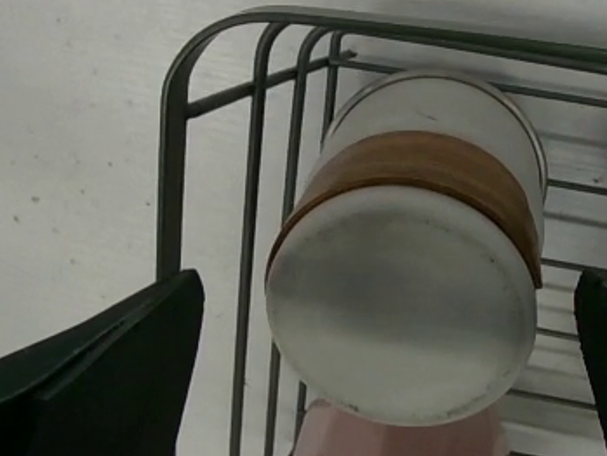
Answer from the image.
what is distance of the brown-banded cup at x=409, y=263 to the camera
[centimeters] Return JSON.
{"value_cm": 14.7}
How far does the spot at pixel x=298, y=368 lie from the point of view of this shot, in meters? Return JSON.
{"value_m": 0.168}
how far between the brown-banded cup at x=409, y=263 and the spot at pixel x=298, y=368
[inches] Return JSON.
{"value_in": 1.6}
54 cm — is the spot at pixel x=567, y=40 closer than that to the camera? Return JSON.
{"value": true}
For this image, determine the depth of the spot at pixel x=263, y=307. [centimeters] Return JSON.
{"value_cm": 29.8}
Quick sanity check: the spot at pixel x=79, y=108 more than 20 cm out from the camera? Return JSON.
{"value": true}
